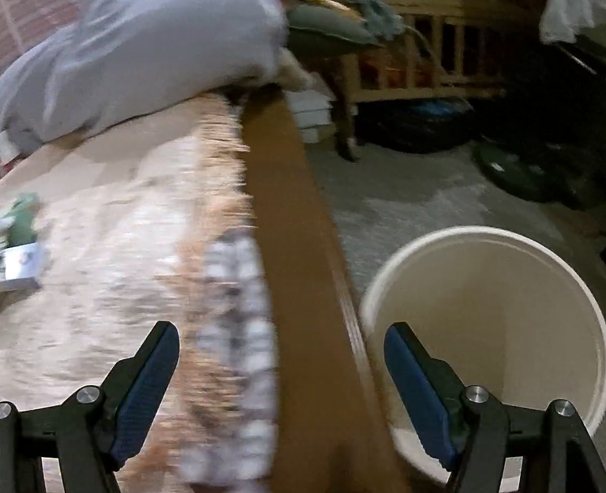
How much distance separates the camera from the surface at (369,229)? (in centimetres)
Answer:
roughly 86.8 centimetres
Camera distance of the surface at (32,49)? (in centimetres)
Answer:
roughly 40.8 centimetres
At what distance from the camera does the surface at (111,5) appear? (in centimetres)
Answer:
roughly 29.3 centimetres
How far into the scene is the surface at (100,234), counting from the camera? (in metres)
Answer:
roughly 0.271 metres
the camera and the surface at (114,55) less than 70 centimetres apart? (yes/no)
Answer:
yes
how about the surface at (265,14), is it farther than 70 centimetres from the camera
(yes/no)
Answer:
no
